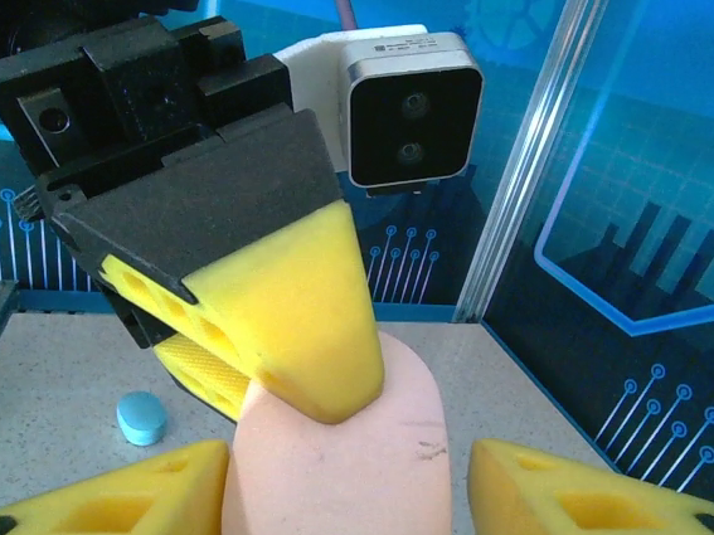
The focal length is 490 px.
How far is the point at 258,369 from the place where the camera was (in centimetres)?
9.0

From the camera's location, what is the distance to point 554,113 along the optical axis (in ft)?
2.508

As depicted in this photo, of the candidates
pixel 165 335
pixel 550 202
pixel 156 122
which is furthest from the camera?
pixel 550 202

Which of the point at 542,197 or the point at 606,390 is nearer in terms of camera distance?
the point at 606,390

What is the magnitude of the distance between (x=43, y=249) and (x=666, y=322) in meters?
0.801

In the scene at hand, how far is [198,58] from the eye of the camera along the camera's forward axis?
0.125 metres

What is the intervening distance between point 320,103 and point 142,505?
0.128m

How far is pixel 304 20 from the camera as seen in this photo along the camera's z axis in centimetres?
62.6

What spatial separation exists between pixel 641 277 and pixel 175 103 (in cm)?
64.8

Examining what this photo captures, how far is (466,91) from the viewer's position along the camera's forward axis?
0.488 feet

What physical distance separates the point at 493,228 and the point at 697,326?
0.359 m

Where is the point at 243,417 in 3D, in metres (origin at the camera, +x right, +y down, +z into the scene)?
(-0.021, 0.028, 0.090)

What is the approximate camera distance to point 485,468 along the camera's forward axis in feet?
0.272

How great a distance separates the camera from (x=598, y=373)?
669mm

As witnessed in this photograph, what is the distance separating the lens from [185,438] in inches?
19.35

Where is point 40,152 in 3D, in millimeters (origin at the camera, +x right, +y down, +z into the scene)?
(-74, -27, 113)

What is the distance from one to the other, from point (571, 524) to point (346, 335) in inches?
1.79

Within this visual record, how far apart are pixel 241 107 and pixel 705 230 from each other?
23.67 inches

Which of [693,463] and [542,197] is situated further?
[542,197]

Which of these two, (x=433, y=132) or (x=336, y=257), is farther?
(x=433, y=132)

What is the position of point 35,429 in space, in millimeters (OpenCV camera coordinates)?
(-308, 156, 456)

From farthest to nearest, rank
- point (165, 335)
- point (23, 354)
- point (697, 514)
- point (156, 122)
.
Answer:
point (23, 354) → point (165, 335) → point (156, 122) → point (697, 514)

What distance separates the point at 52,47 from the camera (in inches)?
4.31
